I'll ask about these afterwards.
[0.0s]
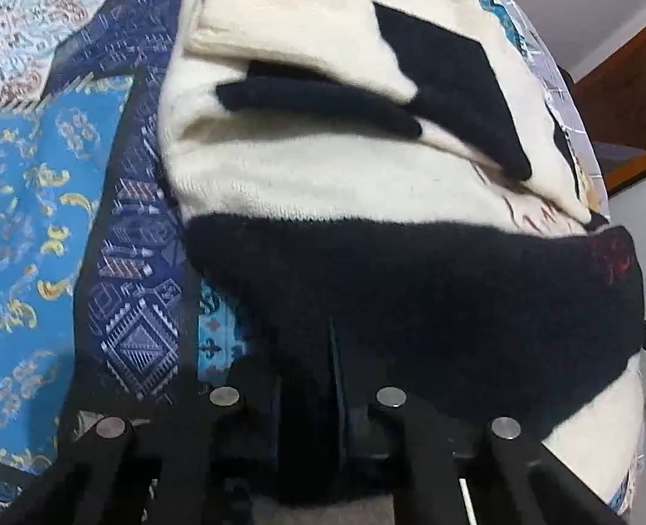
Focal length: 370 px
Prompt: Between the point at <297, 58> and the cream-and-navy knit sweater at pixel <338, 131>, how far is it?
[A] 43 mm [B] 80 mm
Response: A

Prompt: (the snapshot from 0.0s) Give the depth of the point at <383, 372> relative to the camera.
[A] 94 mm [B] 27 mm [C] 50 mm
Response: A

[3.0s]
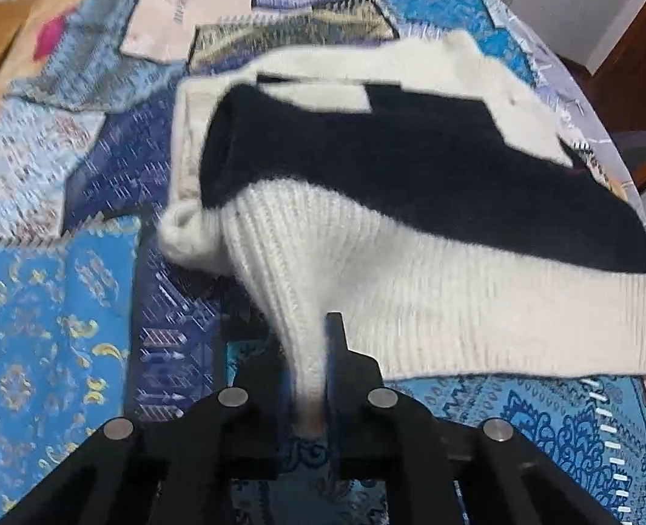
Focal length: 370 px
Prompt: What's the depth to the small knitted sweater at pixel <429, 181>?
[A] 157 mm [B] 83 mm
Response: A

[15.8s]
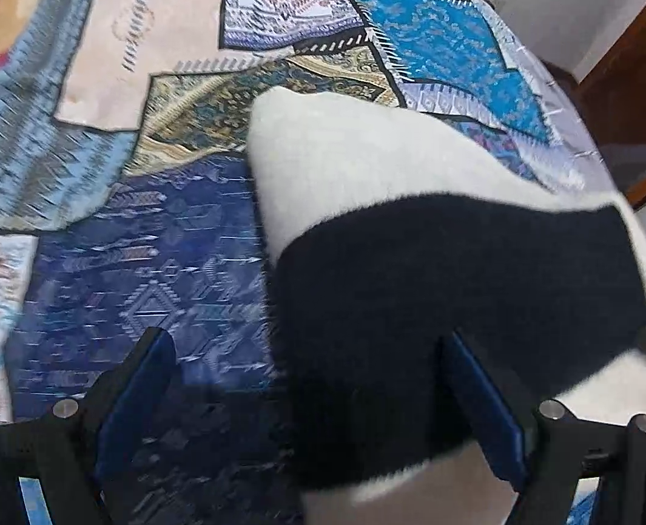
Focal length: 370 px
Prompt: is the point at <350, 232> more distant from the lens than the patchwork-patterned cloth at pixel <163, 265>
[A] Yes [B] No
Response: B

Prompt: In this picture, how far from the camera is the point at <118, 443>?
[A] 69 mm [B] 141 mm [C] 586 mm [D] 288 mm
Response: A

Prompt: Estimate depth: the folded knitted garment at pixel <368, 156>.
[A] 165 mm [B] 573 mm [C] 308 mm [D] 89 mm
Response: A

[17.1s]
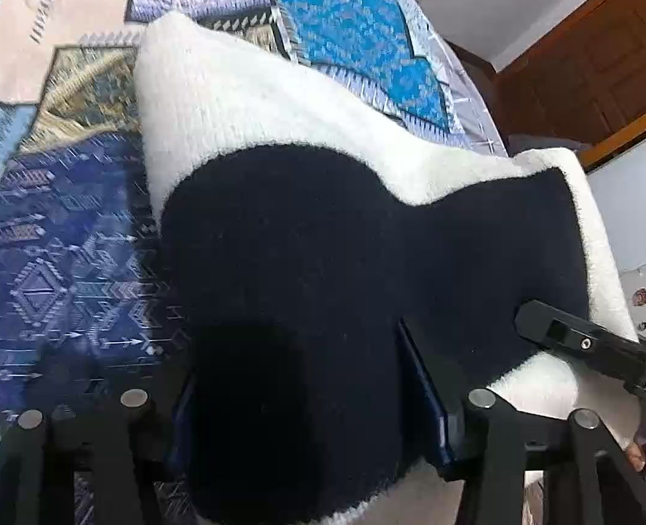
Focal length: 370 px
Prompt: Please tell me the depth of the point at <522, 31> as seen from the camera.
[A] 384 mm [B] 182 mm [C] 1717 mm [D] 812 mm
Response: C

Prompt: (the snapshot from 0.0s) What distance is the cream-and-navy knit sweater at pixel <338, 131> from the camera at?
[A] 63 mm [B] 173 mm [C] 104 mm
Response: B

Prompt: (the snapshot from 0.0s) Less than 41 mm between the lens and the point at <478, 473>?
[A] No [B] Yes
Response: A

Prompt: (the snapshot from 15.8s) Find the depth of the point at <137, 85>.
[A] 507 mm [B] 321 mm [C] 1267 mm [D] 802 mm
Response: B

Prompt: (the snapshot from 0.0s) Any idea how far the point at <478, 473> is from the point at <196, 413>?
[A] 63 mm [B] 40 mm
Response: A

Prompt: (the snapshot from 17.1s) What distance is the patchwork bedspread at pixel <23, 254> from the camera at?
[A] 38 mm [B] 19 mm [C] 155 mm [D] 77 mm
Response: C

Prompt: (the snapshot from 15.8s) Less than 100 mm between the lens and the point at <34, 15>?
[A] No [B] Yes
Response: A

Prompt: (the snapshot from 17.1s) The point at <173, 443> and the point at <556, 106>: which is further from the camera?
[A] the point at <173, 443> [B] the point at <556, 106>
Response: B

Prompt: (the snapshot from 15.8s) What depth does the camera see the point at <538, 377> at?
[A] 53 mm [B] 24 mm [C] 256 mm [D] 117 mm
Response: D

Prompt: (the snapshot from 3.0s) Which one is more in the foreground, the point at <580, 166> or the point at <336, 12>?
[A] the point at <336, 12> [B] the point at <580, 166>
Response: B

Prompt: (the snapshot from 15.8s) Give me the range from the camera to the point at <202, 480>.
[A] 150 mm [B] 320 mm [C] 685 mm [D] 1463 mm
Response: A

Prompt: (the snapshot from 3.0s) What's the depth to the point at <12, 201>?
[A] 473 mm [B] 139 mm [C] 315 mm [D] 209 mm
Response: D

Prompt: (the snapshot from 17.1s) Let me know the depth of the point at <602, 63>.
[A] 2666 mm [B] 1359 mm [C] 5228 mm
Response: B

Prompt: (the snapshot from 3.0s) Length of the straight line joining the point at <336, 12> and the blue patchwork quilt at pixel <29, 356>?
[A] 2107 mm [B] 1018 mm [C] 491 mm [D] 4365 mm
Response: C

